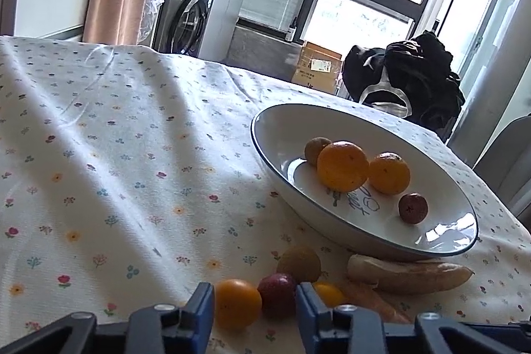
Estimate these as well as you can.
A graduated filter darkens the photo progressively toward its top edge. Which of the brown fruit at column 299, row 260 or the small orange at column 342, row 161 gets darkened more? the small orange
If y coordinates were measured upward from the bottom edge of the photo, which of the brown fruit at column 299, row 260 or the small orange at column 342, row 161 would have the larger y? the small orange
